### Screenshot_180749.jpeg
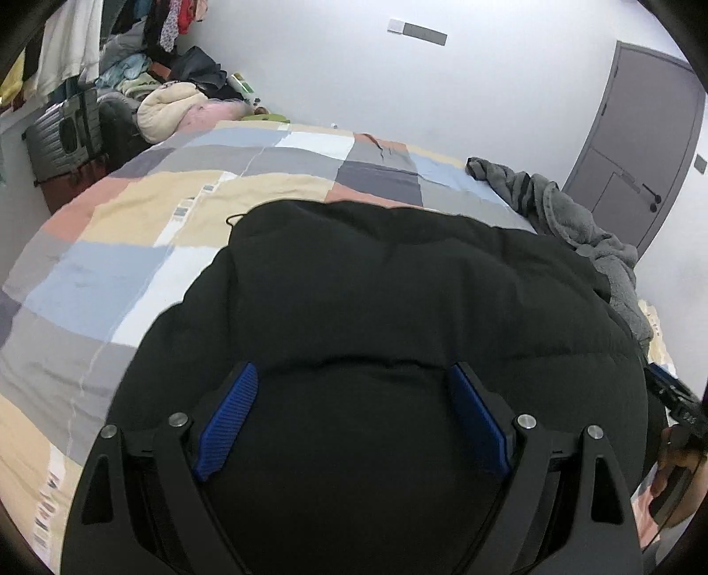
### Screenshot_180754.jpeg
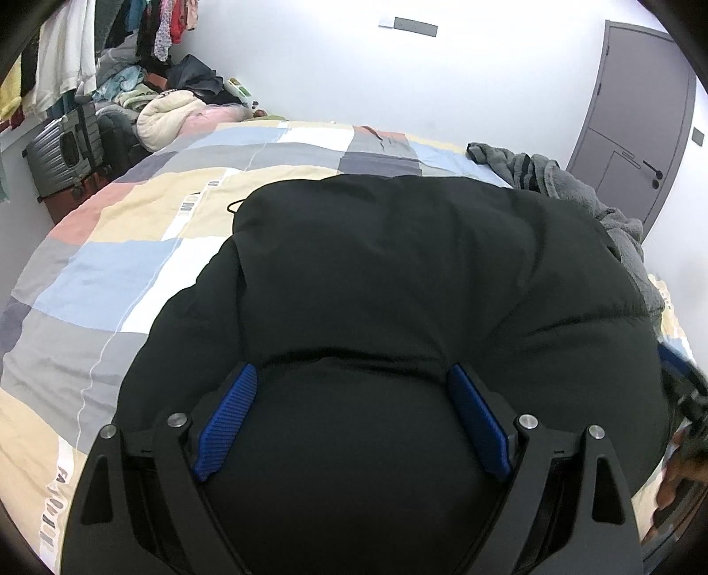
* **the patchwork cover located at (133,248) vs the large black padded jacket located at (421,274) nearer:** The large black padded jacket.
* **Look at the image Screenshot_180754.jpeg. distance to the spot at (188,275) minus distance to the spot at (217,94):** -85.7 centimeters.
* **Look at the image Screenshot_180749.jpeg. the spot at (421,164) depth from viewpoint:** 65.4 centimeters.
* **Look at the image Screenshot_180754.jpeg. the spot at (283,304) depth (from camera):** 12.7 centimeters.
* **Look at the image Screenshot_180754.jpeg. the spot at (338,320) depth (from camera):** 12.3 centimeters.
